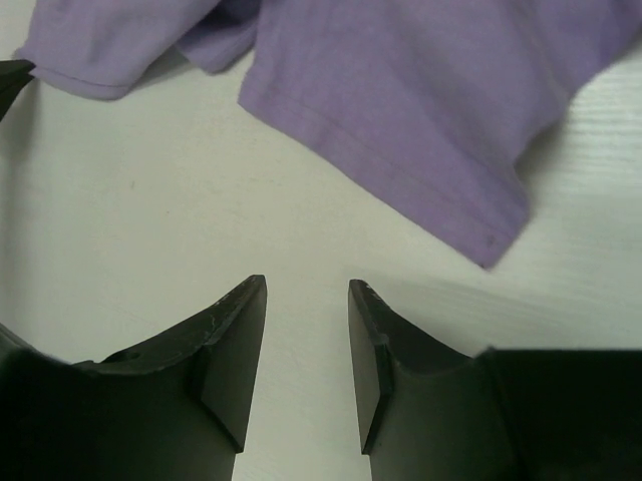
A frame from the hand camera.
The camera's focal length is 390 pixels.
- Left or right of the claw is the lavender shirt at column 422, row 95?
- Right
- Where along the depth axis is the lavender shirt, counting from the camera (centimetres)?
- Around 19.7 centimeters
